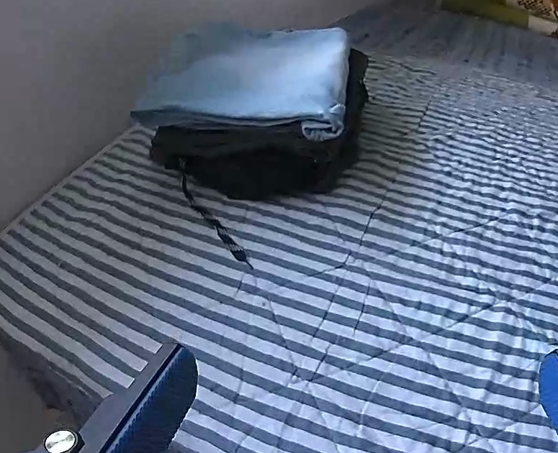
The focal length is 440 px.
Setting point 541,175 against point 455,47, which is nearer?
point 541,175

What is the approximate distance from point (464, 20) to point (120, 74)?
3.910 ft

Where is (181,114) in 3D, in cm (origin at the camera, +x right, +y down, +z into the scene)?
(-13.4, -14.8, 58.5)

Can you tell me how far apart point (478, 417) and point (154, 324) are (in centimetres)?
33.2

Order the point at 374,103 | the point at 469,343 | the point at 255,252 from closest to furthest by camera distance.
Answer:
1. the point at 469,343
2. the point at 255,252
3. the point at 374,103

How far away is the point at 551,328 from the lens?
395mm

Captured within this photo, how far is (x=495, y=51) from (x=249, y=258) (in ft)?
3.32

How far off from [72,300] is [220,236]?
204mm

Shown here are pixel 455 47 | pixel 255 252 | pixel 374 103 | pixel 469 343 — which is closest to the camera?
pixel 469 343

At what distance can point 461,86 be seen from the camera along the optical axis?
0.88 meters

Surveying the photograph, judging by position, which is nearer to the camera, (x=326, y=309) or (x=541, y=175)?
(x=326, y=309)

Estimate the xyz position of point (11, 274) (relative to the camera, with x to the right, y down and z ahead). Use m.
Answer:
(-0.372, 0.063, 0.538)

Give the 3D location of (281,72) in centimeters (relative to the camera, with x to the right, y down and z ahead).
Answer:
(-0.2, -22.0, 62.3)

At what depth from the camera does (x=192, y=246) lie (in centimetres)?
55.2

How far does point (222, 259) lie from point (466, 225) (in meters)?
0.31

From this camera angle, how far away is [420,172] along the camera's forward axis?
0.64 meters

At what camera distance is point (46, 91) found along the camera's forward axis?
56.0cm

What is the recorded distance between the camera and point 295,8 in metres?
1.04

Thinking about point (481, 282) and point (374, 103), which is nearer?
point (481, 282)

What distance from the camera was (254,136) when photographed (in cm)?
56.5

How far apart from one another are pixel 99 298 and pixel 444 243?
41.8cm

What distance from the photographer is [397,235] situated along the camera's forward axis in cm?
53.6

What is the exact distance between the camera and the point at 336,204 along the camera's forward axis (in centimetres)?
59.7
